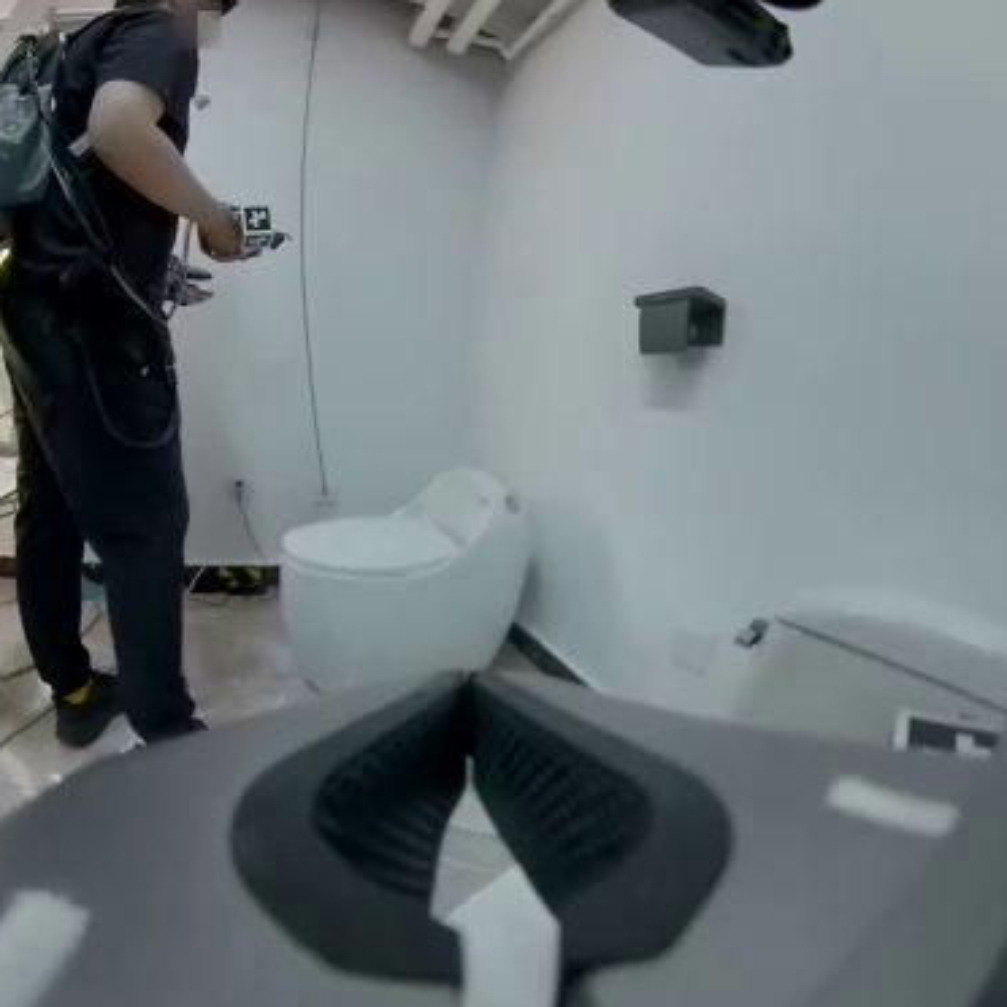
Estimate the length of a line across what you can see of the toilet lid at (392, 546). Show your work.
Physical span ≈ 42.8 cm
Edge pixels: (285, 546), (456, 546)
Span in pixels = 456 - 285 = 171 px
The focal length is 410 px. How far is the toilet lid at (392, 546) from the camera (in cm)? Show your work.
Distance = focal length × physical span / span in pixels = 410 × 42.8 / 171 = 102.6 cm
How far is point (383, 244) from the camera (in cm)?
156.6
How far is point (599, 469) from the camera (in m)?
1.101
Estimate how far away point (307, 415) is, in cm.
157.1
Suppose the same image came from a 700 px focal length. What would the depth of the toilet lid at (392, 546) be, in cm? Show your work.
Distance = focal length × physical span / span in pixels = 700 × 42.8 / 171 = 175.2 cm
